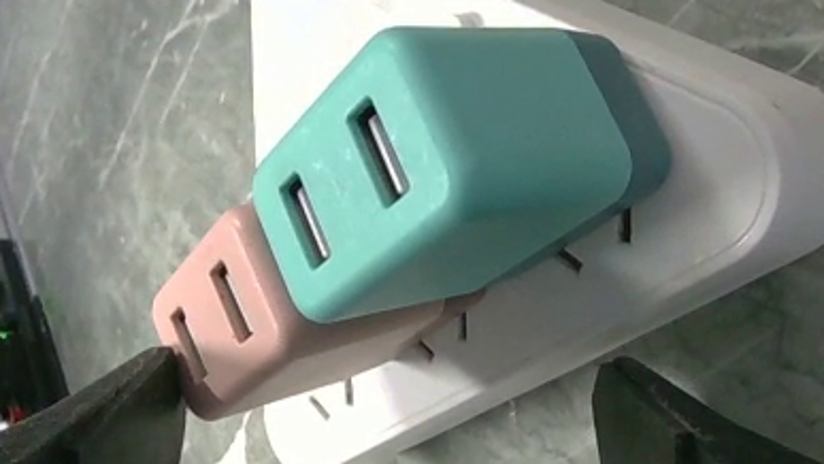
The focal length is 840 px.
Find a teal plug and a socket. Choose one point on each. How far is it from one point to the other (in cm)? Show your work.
Teal plug: at (460, 150), depth ~ 9.1 cm
Socket: at (767, 158), depth ~ 10.2 cm
Gap across the image ~ 3.8 cm
Depth gap = 10.2 - 9.1 = 1.1 cm
Distance = sqrt(gap across the image**2 + depth gap**2) = sqrt(3.8**2 + 1.1**2) = 4.0 cm
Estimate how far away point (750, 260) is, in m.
0.11
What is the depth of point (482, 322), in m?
0.15
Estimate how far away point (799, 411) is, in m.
0.14
